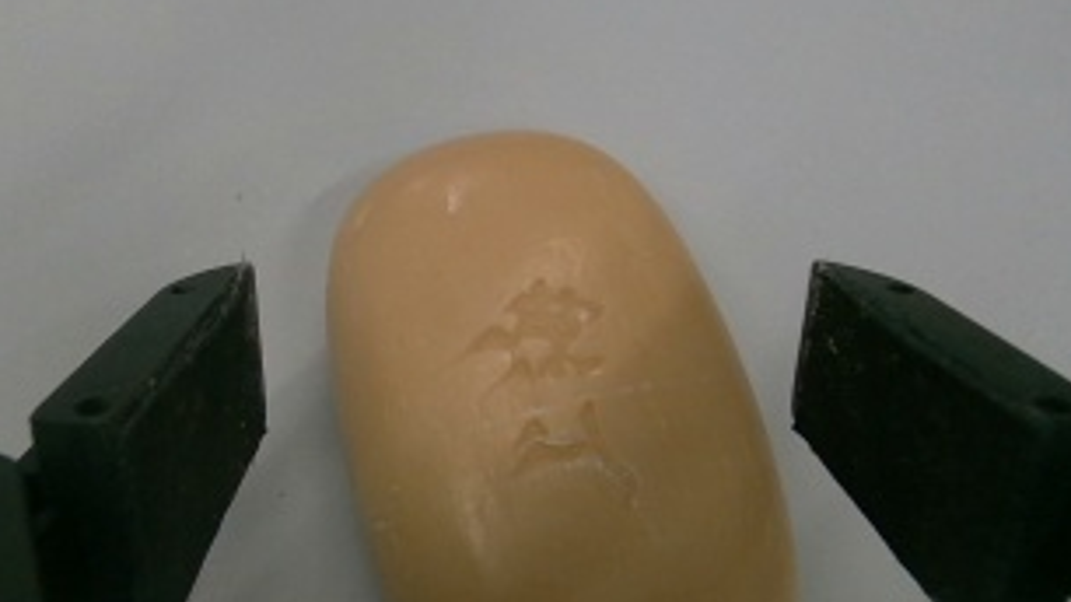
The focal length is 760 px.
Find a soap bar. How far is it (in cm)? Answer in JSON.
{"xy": [572, 505], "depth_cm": 9.3}
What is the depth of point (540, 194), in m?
0.111
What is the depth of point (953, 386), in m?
0.071
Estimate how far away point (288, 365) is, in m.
0.124
